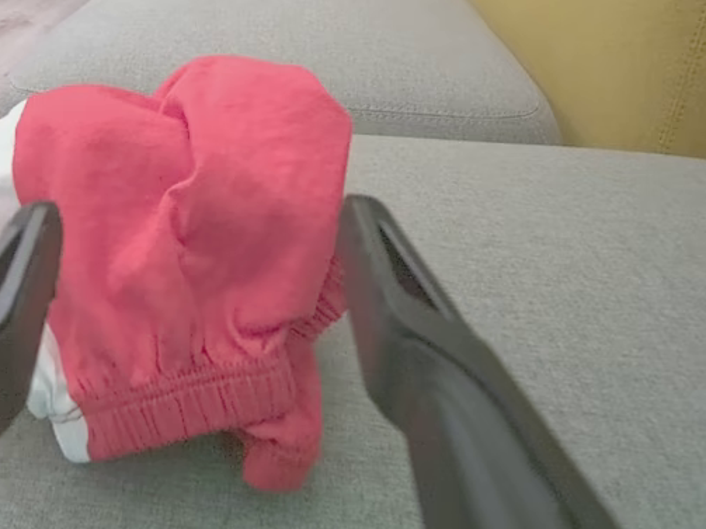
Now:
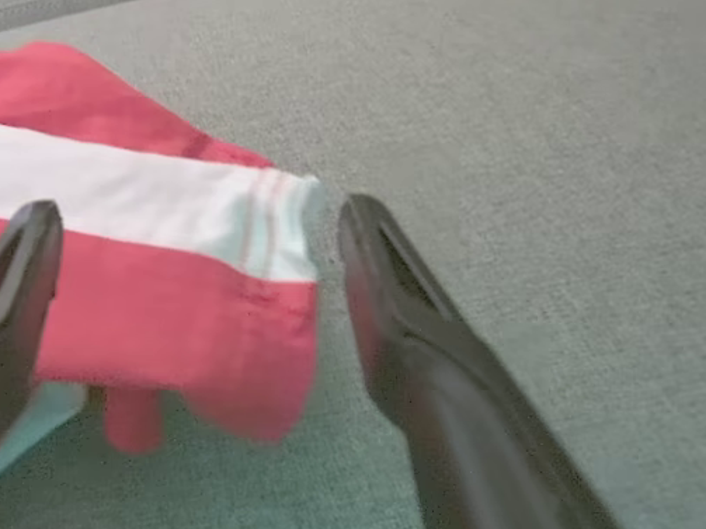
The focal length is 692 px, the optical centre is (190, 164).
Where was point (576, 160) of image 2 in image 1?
out of view
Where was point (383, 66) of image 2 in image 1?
[615, 282]
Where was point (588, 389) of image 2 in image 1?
out of view
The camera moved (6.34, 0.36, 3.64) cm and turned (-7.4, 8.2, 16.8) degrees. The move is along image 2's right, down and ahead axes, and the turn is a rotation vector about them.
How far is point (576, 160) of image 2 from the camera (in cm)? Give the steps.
Same point in image 1: out of view, so can't triangulate
Depth: about 23.0 cm
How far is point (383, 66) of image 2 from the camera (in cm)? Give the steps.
Same point in image 1: (615, 282)
Lens distortion: small
Corrected for the turn = (615, 282) rotated by (7.4, -8.2, -16.8) degrees = (491, 83)
Disparity in x = 491 - 383 = 108 px
Pixels from centre = 491 - 190 = 301 px
Depth = (focal length * move right - pixels from centre * move ahead) / disparity = (692 * 6.34 - 301 * 3.64) / 108 = (4387.28 - 1095.64) / 108 = 3291.64 / 108 = 30.5 cm
